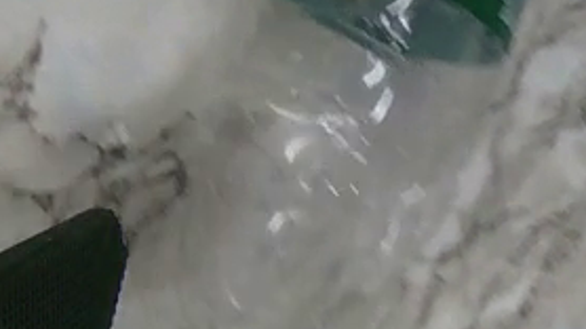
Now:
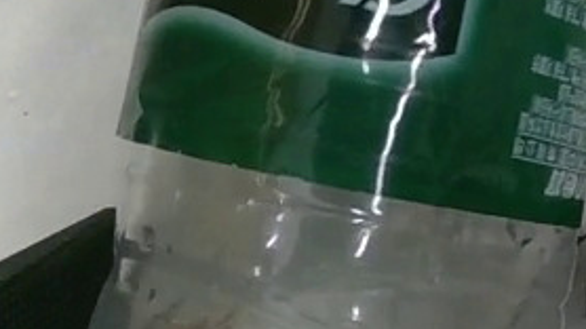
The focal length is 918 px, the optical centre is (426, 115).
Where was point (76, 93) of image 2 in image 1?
out of view
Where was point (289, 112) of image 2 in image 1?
out of view
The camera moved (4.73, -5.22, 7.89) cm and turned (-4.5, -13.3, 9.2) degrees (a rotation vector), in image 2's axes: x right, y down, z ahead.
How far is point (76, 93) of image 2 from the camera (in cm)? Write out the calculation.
In image 1: out of view, so can't triangulate
Depth ≈ 15.6 cm
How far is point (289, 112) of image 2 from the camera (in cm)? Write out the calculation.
In image 1: out of view, so can't triangulate
Depth ≈ 10.1 cm
